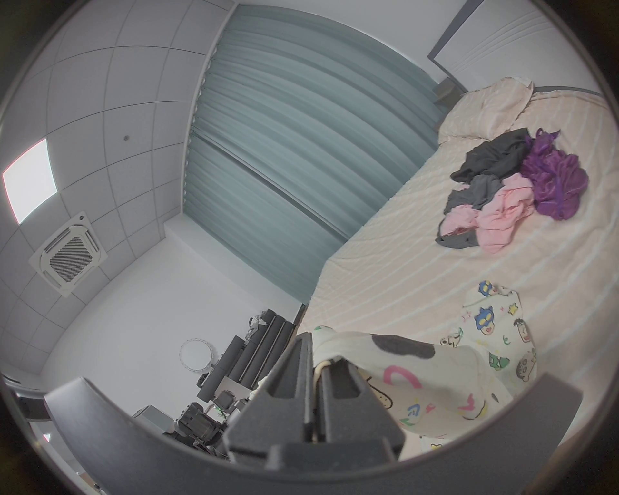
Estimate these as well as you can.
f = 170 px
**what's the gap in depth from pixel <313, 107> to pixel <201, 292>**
127 cm.

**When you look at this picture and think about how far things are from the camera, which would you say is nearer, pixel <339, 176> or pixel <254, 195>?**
Pixel <339, 176>.

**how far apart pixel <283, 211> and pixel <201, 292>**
201 cm.

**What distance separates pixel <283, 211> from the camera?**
195 cm.

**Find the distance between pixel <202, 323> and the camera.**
223 cm.

